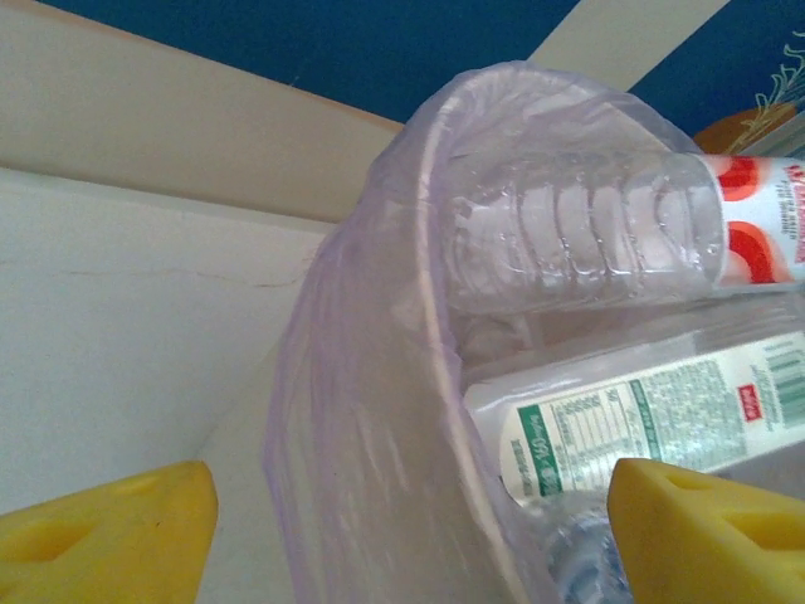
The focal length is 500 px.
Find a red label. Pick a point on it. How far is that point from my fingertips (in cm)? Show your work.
Where the fingertips would meet: at (411, 485), depth ≈ 9.4 cm
Red label: at (750, 403), depth ≈ 16.7 cm
Ahead = object depth − fingertip depth = 16.7 − 9.4 = 7.3 cm
Right of the fingertips ≈ 11.7 cm
Down from the fingertips ≈ 0.0 cm
Distance = √(ahead² + right² + down²) = √(7.3² + 11.7² + 0.0²) = 13.8 cm
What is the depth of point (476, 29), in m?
0.367
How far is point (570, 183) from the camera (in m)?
0.169
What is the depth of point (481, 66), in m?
0.398
